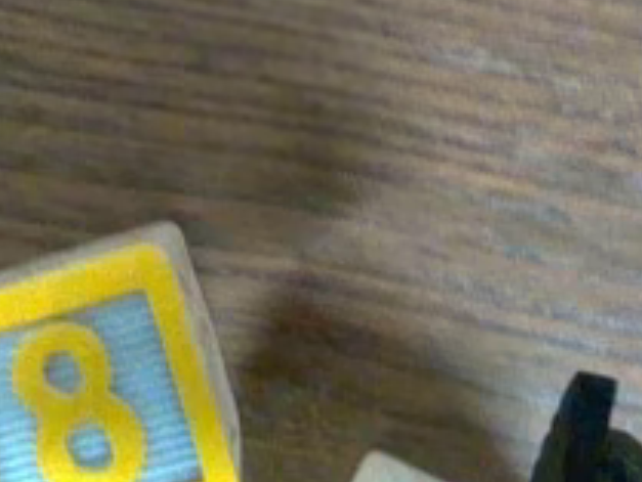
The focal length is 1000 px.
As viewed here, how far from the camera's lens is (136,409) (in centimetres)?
10.9

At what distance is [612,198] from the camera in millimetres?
145

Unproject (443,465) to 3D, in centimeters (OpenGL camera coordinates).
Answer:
(1.6, -3.1, -14.6)

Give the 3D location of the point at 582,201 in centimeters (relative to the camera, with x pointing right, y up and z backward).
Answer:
(3.5, 0.6, -14.5)

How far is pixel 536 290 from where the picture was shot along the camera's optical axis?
0.476 ft

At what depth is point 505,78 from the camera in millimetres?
142

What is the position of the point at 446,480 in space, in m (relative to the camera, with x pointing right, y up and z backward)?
(0.017, -0.033, -0.146)

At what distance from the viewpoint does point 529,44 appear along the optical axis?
0.142 meters

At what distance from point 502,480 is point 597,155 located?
47 mm

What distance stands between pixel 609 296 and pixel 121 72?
7.5 cm

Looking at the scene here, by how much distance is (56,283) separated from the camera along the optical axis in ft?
0.350

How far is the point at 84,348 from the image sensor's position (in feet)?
0.353

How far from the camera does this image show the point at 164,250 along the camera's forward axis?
10.8 centimetres

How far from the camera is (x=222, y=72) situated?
5.45 inches
